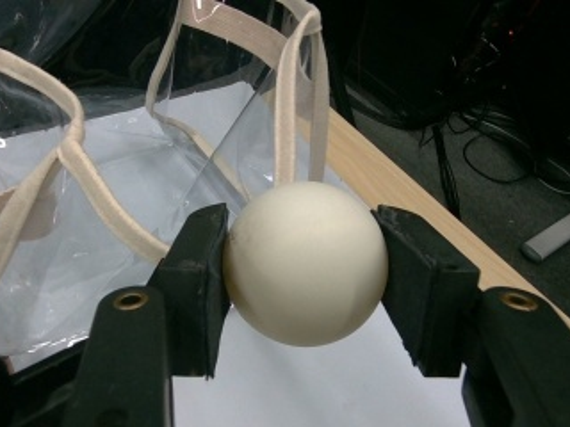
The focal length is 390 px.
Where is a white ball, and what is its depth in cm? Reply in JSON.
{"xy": [305, 267], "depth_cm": 8.2}
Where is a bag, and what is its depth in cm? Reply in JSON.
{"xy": [57, 216], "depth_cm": 17.3}
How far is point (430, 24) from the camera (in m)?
1.324
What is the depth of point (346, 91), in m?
1.515
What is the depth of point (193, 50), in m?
0.362
